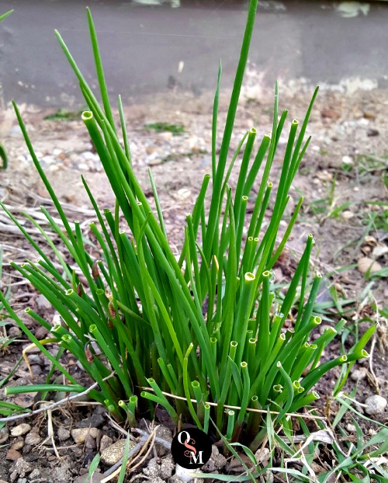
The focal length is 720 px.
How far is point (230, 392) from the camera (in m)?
0.46
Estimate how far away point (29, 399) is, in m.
0.54
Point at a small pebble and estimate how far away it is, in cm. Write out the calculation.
Location: (114, 452)
Edge pixels: (102, 462), (133, 441)
Apparent size = √((133 − 102)² + (462 − 441)²) = 37 px
Physical size ≈ 2.5 cm
Distance from the camera = focal length × physical size / apparent size = 720 × 2.5 / 37 = 48.6 cm
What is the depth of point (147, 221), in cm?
39.3
